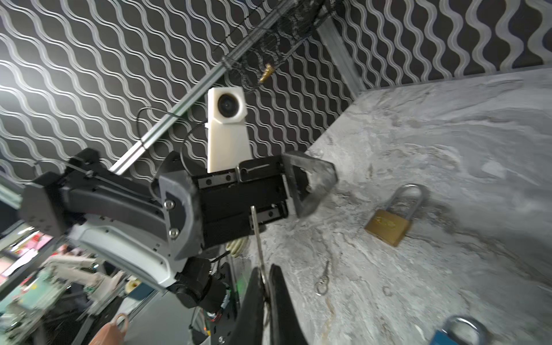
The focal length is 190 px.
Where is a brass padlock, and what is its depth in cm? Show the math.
Location: (388, 226)
Edges: (379, 238), (418, 184)
Size in the image = √((418 − 379)² + (238 − 184)²) = 67 px
Physical size ≈ 11.8 cm
Depth = focal length × physical size / size in the image = 190 × 11.8 / 67 = 33.5 cm
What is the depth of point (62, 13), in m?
0.481
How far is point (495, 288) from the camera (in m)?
0.213
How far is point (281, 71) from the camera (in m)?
0.689
